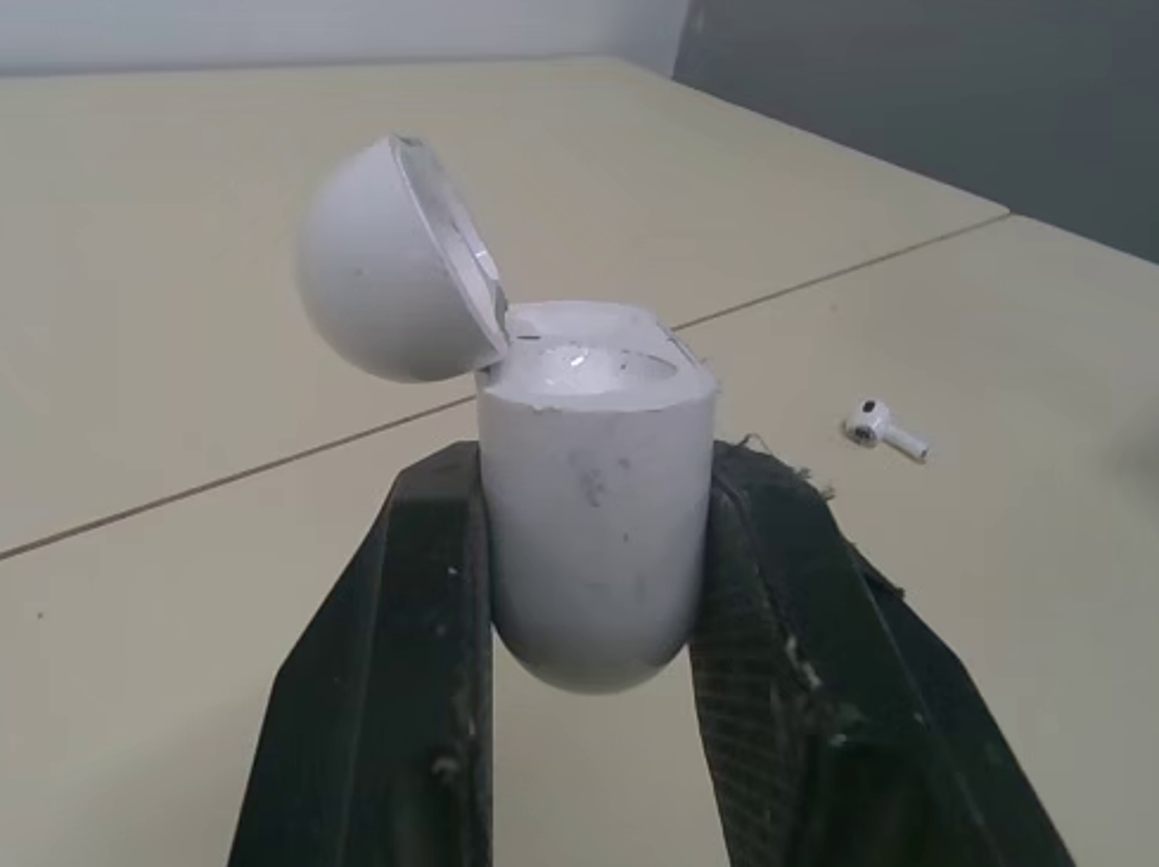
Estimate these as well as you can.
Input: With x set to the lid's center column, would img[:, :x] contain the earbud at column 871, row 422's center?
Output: no
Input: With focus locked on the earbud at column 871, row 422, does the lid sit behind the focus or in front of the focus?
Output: in front of the focus
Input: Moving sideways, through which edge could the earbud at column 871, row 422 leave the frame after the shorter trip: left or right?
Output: right
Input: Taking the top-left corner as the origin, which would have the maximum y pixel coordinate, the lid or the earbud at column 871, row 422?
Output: the earbud
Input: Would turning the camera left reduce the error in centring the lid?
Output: yes
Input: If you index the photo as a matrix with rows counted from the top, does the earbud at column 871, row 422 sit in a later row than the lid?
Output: yes
